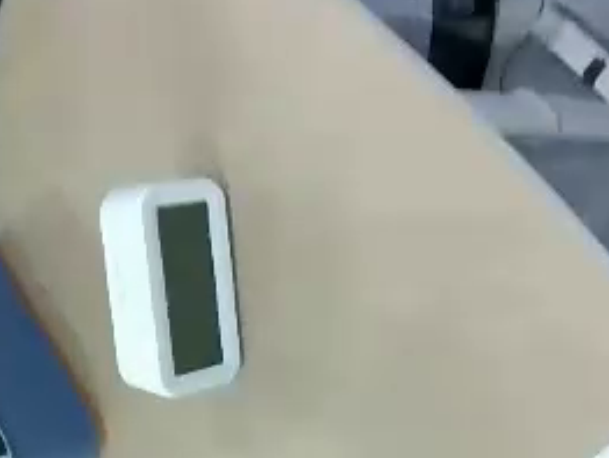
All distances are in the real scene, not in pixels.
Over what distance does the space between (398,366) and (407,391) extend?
0.015 metres

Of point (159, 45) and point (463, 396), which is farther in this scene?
point (159, 45)

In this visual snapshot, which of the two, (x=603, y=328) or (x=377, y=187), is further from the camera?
(x=377, y=187)

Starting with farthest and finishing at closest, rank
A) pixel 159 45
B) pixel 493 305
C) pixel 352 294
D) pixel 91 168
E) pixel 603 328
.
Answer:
pixel 91 168
pixel 159 45
pixel 352 294
pixel 493 305
pixel 603 328

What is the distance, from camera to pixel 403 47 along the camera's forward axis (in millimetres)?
453

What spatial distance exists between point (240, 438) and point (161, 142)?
0.700 feet

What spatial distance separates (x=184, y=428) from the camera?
2.001ft

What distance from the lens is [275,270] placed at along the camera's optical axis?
527 mm

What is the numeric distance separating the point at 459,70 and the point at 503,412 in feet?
3.213

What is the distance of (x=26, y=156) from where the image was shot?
714 millimetres

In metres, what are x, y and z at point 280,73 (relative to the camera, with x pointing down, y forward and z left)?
(-0.094, 0.504, 0.013)

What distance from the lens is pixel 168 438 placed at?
62.3 cm

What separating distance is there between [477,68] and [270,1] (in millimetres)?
867

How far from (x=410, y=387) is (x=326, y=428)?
0.074m

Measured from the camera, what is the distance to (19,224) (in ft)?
2.428

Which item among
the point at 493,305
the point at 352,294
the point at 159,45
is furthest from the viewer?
the point at 159,45

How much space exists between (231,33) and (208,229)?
126 mm

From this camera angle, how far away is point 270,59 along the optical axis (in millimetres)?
508

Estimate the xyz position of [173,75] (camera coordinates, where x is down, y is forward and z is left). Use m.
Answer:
(-0.107, 0.570, 0.087)

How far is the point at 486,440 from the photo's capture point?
43.6cm

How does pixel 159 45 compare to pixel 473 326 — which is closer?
pixel 473 326

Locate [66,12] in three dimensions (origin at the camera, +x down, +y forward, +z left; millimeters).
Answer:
(-178, 645, 184)

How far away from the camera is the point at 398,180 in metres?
0.458
